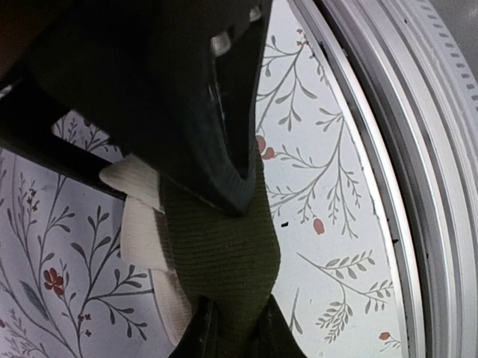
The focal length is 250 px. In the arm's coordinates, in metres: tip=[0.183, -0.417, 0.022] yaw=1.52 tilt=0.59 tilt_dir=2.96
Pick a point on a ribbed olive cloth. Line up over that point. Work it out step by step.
Ribbed olive cloth: at (226, 256)
Where the gripper would land: (233, 288)
Gap right in the picture ≈ -0.005 m
Gap up in the picture ≈ 0.023 m
Picture right, in the arm's axes = (cos(yaw), sin(yaw)) = (cos(1.52), sin(1.52)) = (0.051, 0.999)
Picture up, in the arm's axes = (-sin(yaw), cos(yaw)) = (-0.999, 0.051)
Move = gap right × picture right + gap up × picture up = -0.005 × (0.051, 0.999) + 0.023 × (-0.999, 0.051) = (-0.023, -0.004) m
Target = tip + move = (0.183, -0.417) + (-0.023, -0.004) = (0.160, -0.421) m
Length of the move = √((-0.023)² + (-0.004)²) = 0.023 m
Lined up before moving (within 0.02 m)? 0.023 ≥ 0.02, so no
